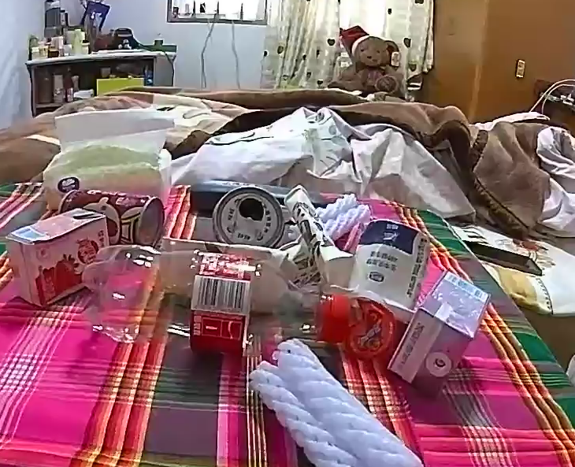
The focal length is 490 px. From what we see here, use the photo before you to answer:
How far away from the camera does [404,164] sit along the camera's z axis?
0.99 metres

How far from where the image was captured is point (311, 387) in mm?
227

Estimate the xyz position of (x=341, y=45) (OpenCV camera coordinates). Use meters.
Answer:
(0.337, -1.116, 2.694)

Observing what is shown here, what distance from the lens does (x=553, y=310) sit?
75.4cm

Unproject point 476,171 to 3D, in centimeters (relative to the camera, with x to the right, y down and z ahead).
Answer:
(42.8, -16.1, 104.8)

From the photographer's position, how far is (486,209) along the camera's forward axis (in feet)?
3.46

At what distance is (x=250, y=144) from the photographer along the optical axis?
817 millimetres

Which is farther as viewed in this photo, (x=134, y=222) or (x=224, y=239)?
(x=134, y=222)

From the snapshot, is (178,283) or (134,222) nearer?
(178,283)

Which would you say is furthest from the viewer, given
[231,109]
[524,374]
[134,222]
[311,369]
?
[231,109]

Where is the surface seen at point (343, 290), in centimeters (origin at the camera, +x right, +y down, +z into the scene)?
(3.6, 3.6, 31.0)

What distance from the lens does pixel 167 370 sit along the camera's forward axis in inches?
10.62

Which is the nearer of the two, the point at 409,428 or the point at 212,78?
the point at 409,428

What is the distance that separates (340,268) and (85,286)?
0.621 feet

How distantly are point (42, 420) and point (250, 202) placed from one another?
0.659 feet

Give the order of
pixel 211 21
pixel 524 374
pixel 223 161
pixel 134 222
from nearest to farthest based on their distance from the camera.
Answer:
pixel 524 374, pixel 134 222, pixel 223 161, pixel 211 21

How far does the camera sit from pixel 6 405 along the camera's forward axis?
0.22m

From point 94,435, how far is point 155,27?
2868 mm

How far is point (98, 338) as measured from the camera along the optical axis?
0.29 meters

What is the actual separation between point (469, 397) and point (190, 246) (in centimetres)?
20.6

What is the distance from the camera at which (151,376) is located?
0.861 ft

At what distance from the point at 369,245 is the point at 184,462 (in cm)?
19.5

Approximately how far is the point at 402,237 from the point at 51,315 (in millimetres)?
248
